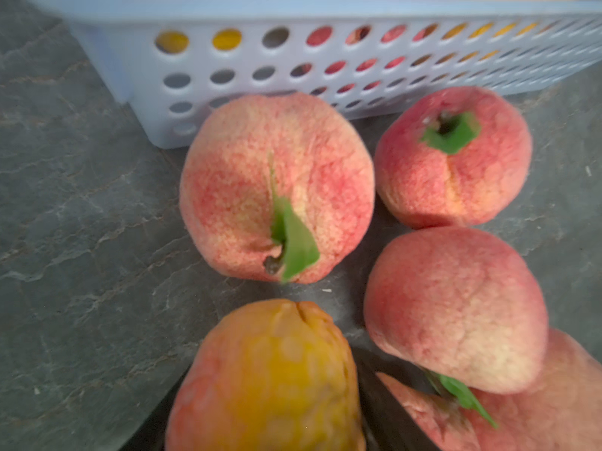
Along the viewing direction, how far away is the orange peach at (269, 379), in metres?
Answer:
0.061 metres
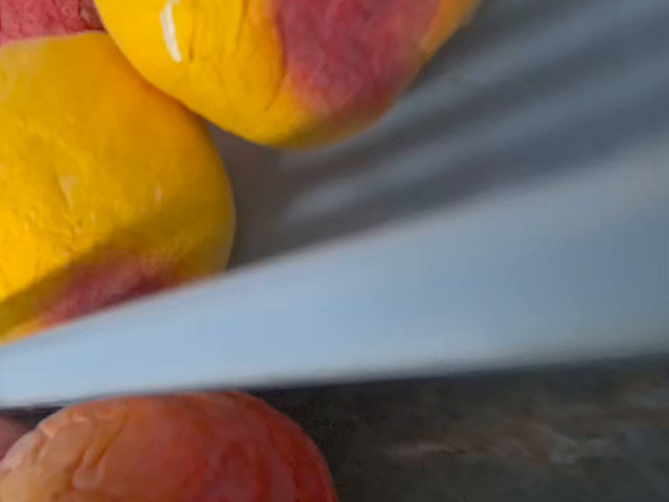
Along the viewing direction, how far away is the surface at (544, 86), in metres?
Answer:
0.106 metres
